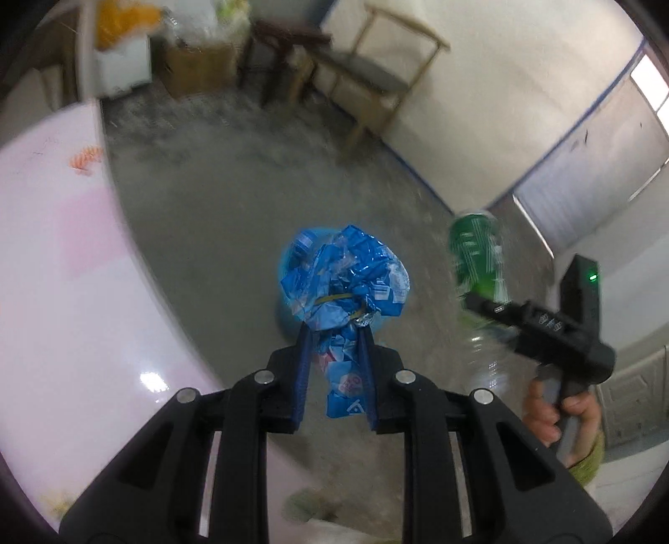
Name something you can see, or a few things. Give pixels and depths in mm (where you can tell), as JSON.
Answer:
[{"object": "grey concrete floor", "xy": [218, 201], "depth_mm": 760}, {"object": "pale pink table", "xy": [62, 260]}, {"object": "crumpled blue wrapper", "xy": [343, 275], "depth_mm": 101}]

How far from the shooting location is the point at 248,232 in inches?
29.70

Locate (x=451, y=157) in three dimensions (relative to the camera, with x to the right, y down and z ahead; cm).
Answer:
(57.8, -55.1, 111.7)

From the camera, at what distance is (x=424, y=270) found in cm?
97.2

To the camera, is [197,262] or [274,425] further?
[197,262]

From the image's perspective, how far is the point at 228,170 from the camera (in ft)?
2.728

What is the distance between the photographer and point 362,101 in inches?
47.96

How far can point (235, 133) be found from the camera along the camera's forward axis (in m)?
0.933

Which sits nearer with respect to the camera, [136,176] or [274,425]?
[274,425]

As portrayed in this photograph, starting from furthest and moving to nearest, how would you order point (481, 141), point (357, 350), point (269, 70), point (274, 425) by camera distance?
point (269, 70), point (481, 141), point (357, 350), point (274, 425)

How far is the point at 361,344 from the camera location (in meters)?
0.094

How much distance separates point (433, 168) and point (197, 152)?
1119 mm

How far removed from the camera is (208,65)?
84.4cm

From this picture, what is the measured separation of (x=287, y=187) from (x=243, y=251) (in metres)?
0.321

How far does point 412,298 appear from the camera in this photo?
0.881 meters

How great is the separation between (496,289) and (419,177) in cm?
121.9

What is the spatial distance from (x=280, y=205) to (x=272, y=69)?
71.8 centimetres

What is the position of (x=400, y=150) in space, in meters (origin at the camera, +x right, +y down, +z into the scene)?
(0.348, -0.635, 1.267)
